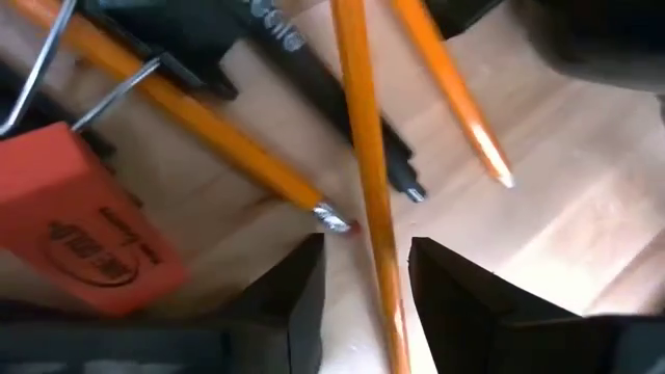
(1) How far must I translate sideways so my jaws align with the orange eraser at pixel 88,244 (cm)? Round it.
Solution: I need to move sideways to line up with the orange eraser at pixel 88,244, and the move is 6 centimetres to the left.
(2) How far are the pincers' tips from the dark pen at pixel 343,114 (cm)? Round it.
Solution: Straight-line range from the fingertips to the dark pen at pixel 343,114: 4 centimetres.
